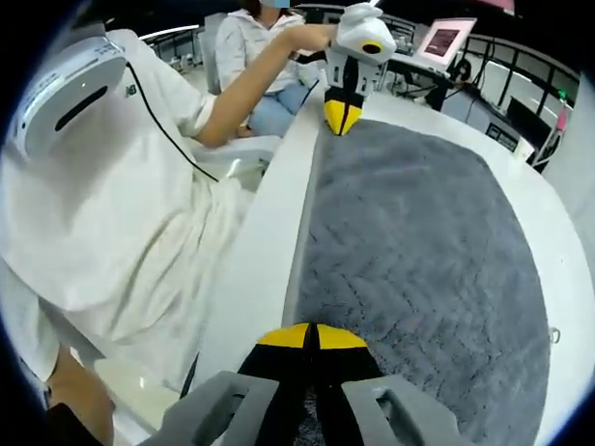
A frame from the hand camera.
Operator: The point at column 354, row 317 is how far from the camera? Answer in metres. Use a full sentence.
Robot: The point at column 354, row 317 appears at a camera distance of 0.120 metres.
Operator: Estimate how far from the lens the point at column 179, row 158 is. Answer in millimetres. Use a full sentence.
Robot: The camera sees the point at column 179, row 158 at a depth of 278 millimetres.
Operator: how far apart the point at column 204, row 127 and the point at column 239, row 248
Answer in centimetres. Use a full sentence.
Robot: As the crow flies, the point at column 204, row 127 to the point at column 239, row 248 is 31.4 centimetres.
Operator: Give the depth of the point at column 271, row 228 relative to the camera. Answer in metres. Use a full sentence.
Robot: Relative to the camera, the point at column 271, row 228 sits at a depth of 0.171 metres.
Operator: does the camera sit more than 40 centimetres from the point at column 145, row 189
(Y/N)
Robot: N
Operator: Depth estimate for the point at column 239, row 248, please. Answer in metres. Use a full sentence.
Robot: The estimated depth of the point at column 239, row 248 from the camera is 0.159 metres.
